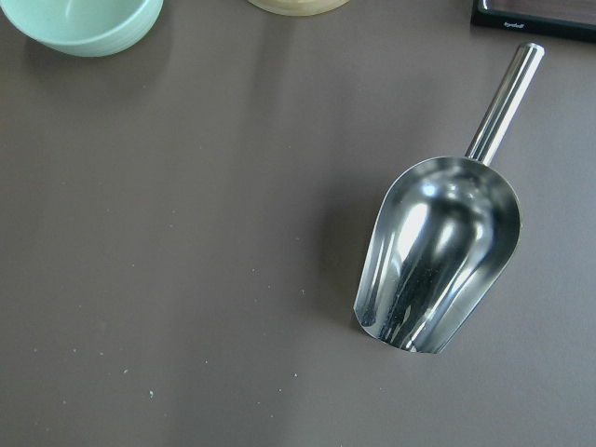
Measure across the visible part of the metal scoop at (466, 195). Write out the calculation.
True span: about 8.4 cm
Edges: (402, 174), (519, 213)
Span in the image = sqrt((519 - 402)^2 + (213 - 174)^2) = 123 px
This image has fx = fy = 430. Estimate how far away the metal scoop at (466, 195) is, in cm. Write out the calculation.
Distance = focal length * true span / span in the image = 430 * 8.4 / 123 = 29.4 cm
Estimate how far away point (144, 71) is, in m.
0.379
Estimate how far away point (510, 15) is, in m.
0.354
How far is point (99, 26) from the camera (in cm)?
38.1
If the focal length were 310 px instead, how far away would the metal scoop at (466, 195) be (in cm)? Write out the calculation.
Distance = focal length * true span / span in the image = 310 * 8.4 / 123 = 21.2 cm
